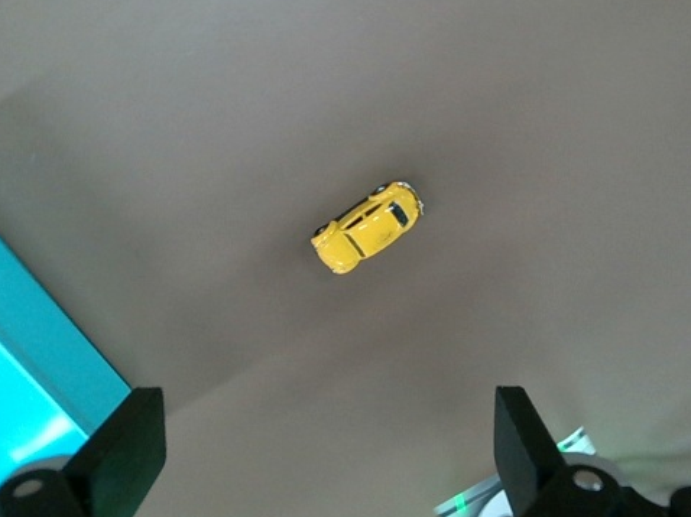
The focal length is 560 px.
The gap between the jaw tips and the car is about 337 millimeters.
